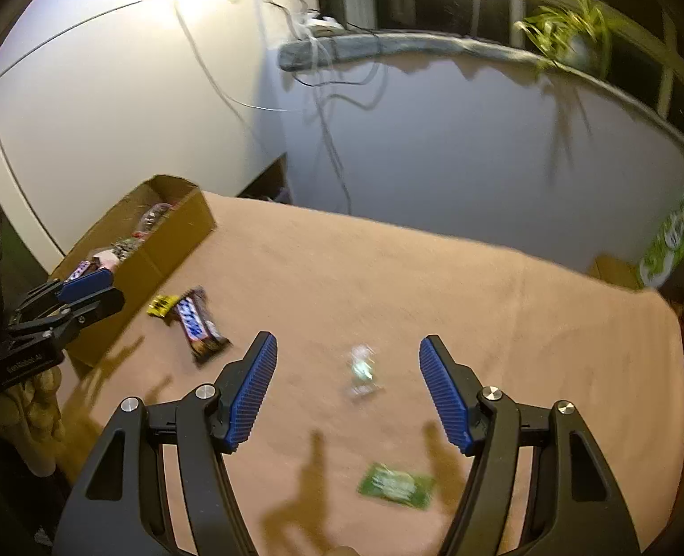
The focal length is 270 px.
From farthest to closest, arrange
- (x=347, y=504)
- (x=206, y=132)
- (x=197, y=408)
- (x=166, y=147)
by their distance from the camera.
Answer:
(x=206, y=132), (x=166, y=147), (x=347, y=504), (x=197, y=408)

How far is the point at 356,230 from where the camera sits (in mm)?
290

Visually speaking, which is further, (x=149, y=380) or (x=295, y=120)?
(x=295, y=120)

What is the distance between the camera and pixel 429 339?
0.358 ft

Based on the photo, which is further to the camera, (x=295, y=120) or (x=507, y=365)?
(x=295, y=120)

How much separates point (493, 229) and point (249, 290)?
64.4 cm

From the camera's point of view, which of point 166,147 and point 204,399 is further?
point 166,147

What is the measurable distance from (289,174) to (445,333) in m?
0.74

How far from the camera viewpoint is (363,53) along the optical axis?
442mm

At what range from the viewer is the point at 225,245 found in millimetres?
301

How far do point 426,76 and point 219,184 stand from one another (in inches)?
20.27

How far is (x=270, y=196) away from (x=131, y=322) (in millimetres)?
644

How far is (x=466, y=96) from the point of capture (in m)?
0.43

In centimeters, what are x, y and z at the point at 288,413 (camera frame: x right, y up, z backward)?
(-3.9, -9.9, -18.1)

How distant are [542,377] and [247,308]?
0.860 feet

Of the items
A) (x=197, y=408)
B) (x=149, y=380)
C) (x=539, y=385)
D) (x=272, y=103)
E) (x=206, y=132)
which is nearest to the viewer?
(x=197, y=408)

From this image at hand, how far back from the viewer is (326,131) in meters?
0.64

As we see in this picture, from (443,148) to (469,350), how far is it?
1.711 ft

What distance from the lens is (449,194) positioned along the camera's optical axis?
0.64 m

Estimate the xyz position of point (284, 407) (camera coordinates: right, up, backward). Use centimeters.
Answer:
(-4.2, -9.5, -18.3)

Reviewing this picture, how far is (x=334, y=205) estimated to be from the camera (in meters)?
0.82

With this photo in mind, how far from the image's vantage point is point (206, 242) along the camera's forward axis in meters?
0.31

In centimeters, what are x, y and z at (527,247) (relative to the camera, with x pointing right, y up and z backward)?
(51.2, 8.1, -63.0)
